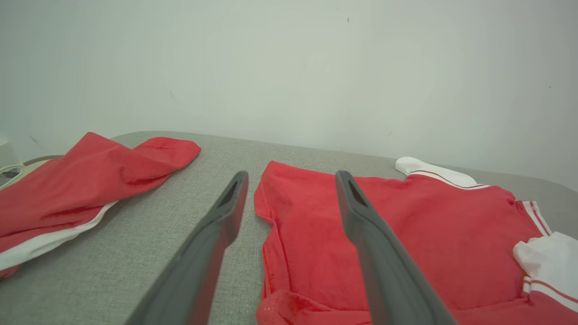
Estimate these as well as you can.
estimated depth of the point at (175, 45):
48.1 centimeters.
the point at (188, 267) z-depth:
6.1 centimeters.
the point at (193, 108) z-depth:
54.6 centimeters.
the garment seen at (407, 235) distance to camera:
23.6 centimeters.
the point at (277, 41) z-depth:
47.6 centimeters.
